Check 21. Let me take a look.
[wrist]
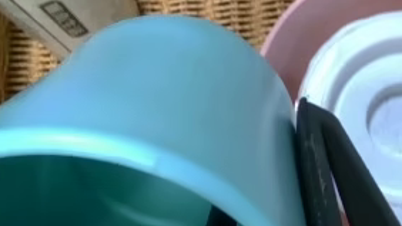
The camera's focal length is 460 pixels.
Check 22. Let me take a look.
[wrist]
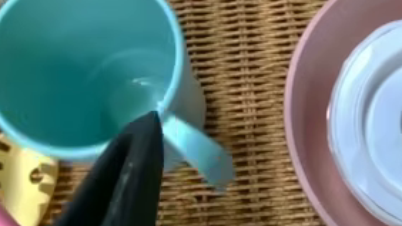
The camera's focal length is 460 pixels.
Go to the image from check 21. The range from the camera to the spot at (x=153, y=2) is 0.309 m.
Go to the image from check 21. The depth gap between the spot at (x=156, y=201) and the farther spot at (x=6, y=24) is 0.156 m.
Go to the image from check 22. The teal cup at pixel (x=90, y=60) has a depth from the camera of 0.250 m.
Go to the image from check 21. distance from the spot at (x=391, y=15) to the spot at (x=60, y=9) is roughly 0.163 m
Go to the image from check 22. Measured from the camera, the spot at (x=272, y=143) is 0.262 m away.
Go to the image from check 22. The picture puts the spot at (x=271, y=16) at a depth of 0.288 m.
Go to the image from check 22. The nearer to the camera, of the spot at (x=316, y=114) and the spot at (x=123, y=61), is the spot at (x=316, y=114).
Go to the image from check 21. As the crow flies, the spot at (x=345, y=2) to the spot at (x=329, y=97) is 0.046 m.
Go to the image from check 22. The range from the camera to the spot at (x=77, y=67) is 0.246 m.
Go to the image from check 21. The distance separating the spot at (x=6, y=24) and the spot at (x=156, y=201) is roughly 0.207 m.
